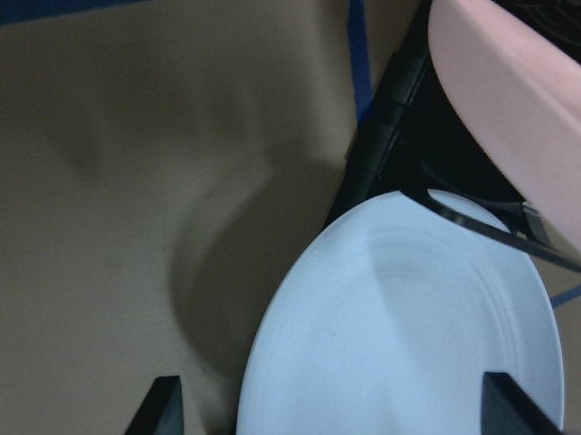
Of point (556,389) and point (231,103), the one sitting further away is point (556,389).
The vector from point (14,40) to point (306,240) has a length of 15 cm.
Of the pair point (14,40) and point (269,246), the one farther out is point (269,246).
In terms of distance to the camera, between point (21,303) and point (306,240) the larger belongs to point (306,240).
